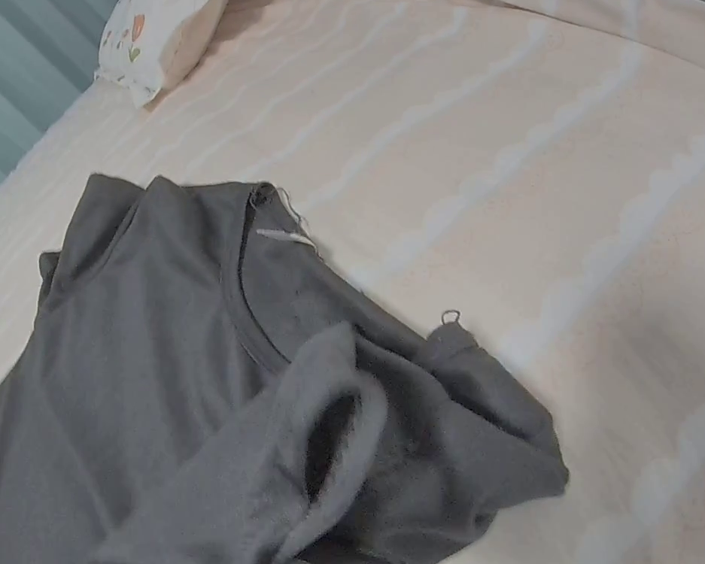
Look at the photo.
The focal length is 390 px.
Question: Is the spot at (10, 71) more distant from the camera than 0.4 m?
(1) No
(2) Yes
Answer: 2

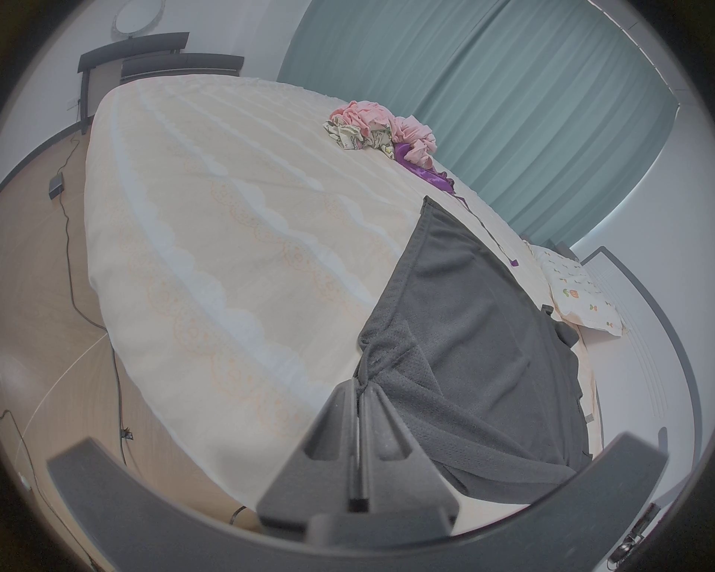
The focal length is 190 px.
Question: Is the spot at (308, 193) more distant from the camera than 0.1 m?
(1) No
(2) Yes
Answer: 2

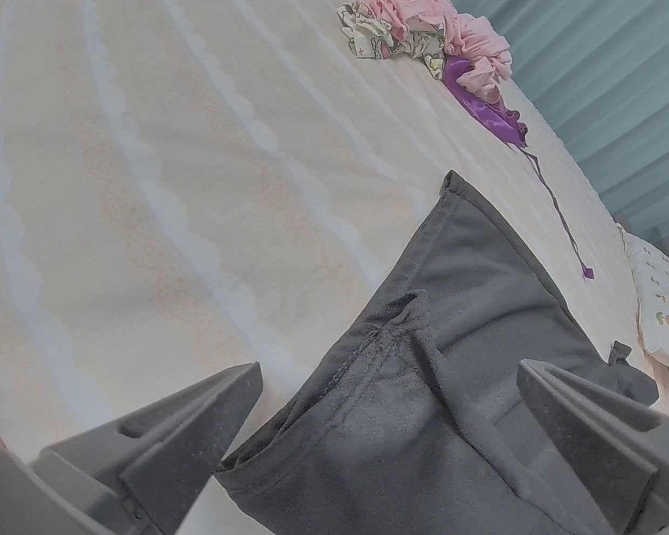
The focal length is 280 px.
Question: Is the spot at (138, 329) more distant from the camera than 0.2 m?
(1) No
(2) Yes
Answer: 1

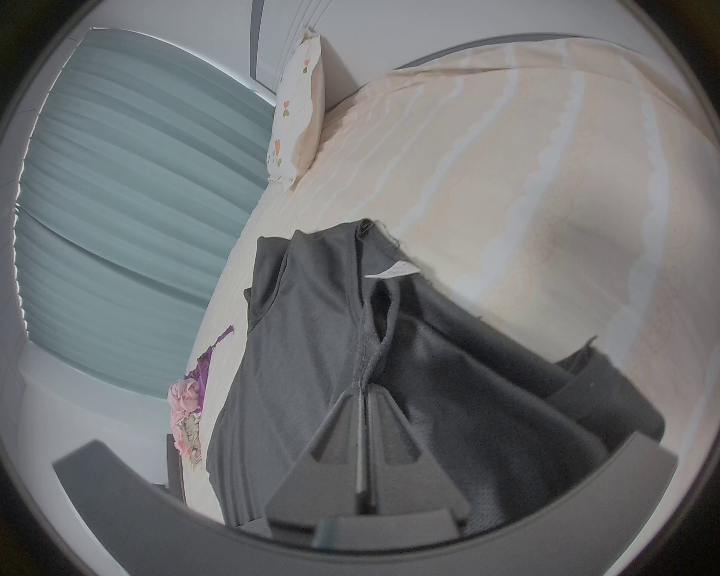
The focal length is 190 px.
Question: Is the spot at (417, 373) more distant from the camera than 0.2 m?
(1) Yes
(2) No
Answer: 2

